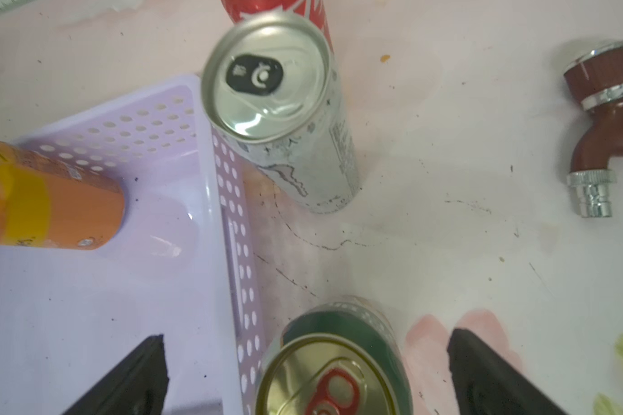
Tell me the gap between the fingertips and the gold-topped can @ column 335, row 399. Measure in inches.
1.3
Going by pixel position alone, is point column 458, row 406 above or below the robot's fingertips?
below
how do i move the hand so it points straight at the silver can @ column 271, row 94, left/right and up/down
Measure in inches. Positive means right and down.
-0.6, -2.4
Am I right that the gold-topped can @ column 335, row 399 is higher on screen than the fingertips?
no
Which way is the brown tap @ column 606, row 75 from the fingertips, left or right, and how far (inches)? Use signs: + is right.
+7.6
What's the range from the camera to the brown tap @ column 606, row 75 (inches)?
7.7
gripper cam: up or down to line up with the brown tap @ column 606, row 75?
up
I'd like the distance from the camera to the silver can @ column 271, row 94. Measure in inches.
4.7
